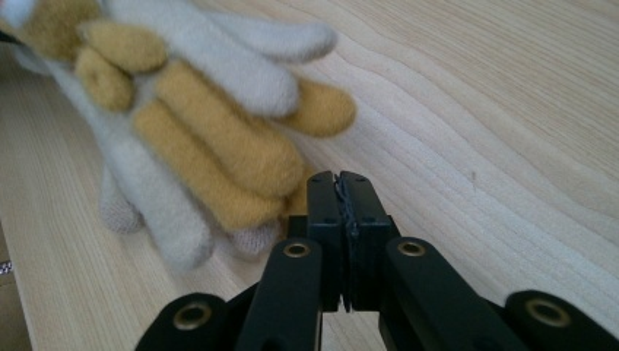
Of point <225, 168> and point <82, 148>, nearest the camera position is point <225, 168>.
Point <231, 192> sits 5 in from the camera.
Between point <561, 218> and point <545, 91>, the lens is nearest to point <561, 218>.
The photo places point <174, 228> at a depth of 5 in.
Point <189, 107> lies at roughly 4 in from the camera.
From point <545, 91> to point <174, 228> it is 7 in.
